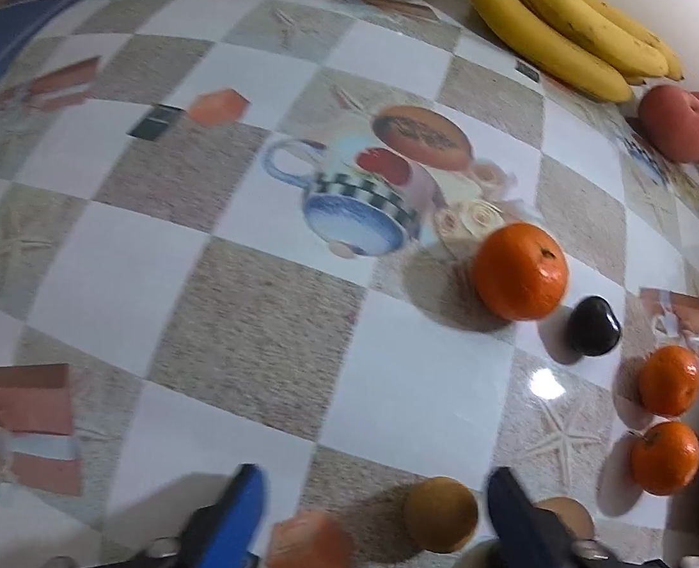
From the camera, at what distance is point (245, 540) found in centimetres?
7.9

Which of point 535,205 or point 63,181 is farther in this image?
point 535,205

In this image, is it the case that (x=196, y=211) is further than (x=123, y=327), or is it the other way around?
(x=196, y=211)

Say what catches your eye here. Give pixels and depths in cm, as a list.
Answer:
- small tan fruit (441, 513): 10.4 cm

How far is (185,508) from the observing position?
10.9 centimetres

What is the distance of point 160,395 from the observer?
0.404ft

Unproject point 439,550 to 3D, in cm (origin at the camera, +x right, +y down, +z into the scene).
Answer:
(2.9, 8.4, 10.2)

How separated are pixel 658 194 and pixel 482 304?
198 mm

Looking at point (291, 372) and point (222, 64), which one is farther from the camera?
point (222, 64)

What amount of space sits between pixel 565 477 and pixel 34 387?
224 mm

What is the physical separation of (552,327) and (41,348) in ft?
0.718

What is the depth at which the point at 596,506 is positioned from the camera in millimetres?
130

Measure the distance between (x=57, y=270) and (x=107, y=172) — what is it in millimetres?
51

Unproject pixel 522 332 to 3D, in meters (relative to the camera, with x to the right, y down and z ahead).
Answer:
(0.074, 0.019, 0.156)

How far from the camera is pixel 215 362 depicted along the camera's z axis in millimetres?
131

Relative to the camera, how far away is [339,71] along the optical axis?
19.8 centimetres

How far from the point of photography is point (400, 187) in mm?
173

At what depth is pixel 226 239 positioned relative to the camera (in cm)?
15.0
